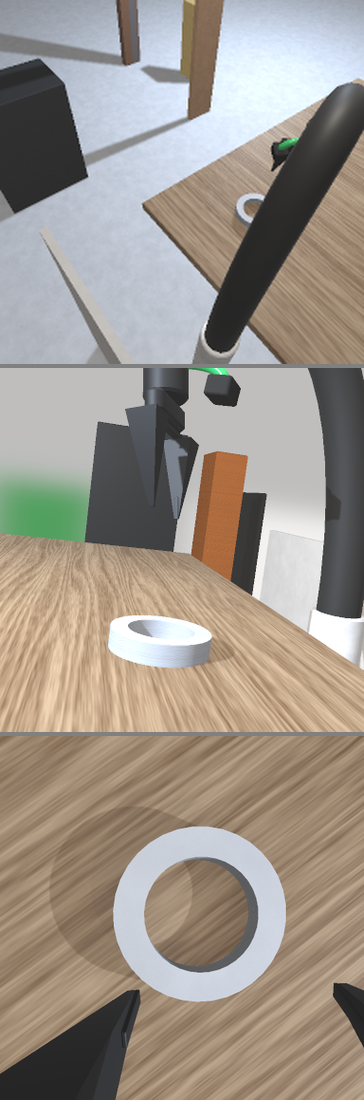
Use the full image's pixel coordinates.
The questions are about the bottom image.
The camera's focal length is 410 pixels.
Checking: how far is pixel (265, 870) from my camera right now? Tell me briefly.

Close to 10.6 inches.

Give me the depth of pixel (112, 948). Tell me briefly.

About 11.2 inches.

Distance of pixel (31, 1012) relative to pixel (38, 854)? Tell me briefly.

~4.2 inches

